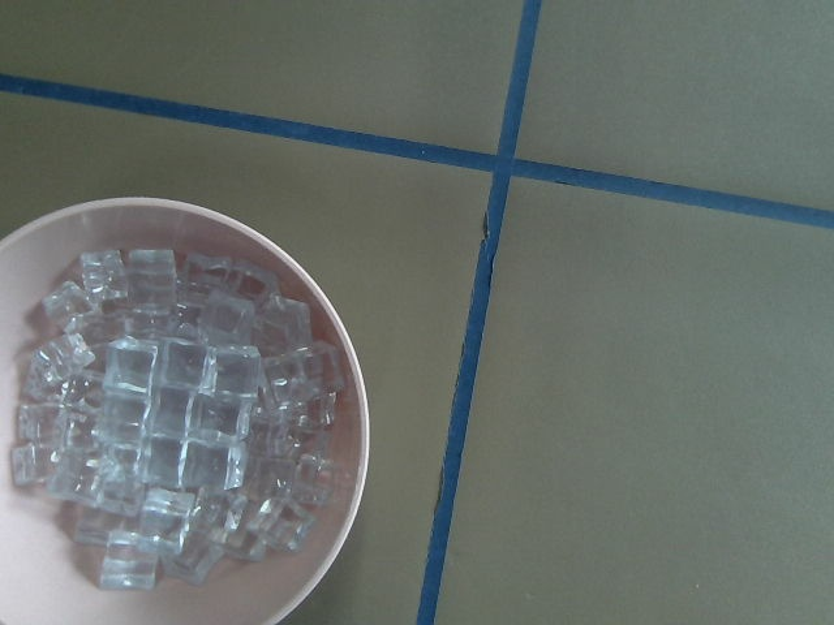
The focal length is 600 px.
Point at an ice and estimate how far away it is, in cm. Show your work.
Position in the image: (68, 302)
Edge pixels: (49, 317), (83, 292)
Span in pixels = sqrt((83 - 49)^2 + (317 - 292)^2) = 42 px
True span: about 2.1 cm
Depth = focal length * true span / span in pixels = 600 * 2.1 / 42 = 30.0 cm
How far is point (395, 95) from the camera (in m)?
0.356
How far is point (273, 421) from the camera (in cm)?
30.5
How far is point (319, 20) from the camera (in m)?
0.357
